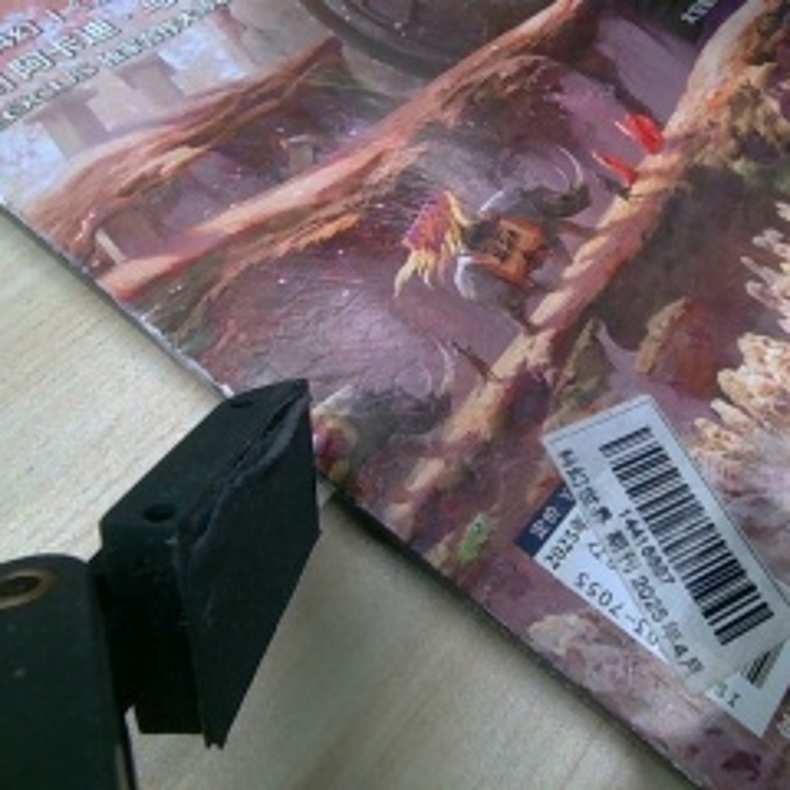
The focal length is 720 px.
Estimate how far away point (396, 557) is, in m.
0.103
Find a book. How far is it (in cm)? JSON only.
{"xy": [557, 222], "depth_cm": 12.8}
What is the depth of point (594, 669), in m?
0.093
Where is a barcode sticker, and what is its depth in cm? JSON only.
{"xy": [715, 607], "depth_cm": 9.8}
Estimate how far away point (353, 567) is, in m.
0.102
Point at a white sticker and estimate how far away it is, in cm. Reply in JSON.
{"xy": [557, 541], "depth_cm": 10.0}
